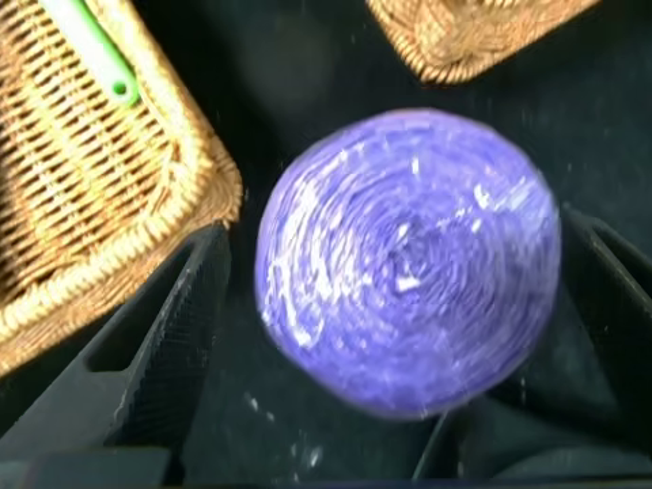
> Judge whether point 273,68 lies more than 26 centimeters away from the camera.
No
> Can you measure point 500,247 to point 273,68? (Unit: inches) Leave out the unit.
6.1
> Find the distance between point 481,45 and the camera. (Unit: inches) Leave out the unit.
7.1
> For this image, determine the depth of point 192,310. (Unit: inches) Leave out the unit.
3.8
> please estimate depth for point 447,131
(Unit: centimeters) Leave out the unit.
8.7
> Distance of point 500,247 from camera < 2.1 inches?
No
